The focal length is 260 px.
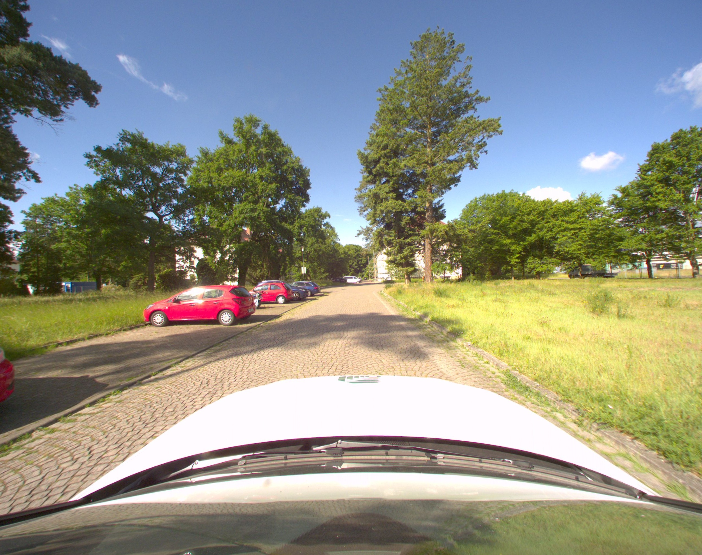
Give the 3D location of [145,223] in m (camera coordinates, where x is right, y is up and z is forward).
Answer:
(-22.25, 5.46, 27.80)

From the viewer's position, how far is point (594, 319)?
23.9 feet

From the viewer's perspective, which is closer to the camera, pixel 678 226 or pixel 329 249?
pixel 678 226

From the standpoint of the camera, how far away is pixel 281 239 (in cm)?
4063

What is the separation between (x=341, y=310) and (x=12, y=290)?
48715 millimetres

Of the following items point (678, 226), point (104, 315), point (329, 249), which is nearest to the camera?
point (104, 315)

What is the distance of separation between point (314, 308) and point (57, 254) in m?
47.4

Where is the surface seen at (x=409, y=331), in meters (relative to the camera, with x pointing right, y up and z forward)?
(1.49, -1.54, 7.37)

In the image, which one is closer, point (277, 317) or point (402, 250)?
point (277, 317)

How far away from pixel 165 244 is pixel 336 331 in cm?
3732

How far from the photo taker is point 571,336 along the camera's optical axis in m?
5.70

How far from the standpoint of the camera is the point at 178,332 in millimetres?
8707

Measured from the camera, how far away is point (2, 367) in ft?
11.0

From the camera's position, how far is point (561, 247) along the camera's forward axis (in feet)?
96.7

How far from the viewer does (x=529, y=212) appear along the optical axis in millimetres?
33809

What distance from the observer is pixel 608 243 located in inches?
1176

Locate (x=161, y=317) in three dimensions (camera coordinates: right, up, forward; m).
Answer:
(-7.14, -1.50, 9.65)

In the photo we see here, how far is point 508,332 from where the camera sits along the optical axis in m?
6.10

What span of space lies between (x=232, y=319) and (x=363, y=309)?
5619 millimetres

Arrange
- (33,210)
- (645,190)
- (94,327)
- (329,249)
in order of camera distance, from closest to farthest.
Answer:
(94,327) → (645,190) → (33,210) → (329,249)

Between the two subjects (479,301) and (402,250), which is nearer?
(479,301)

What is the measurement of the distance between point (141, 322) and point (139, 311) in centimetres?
113

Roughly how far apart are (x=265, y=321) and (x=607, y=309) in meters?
12.1
